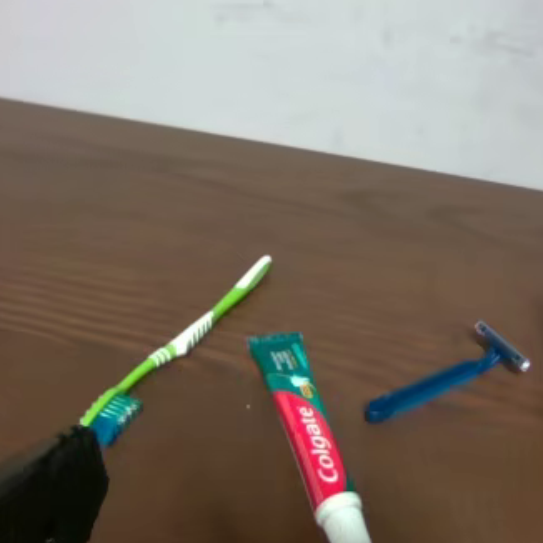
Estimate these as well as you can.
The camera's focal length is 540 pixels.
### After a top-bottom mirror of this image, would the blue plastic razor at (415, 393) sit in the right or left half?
right

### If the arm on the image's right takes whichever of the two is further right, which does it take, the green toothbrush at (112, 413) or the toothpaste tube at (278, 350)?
the toothpaste tube

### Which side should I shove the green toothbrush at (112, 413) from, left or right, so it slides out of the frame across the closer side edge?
right

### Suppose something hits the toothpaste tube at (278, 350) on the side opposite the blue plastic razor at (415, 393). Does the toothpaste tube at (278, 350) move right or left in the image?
right

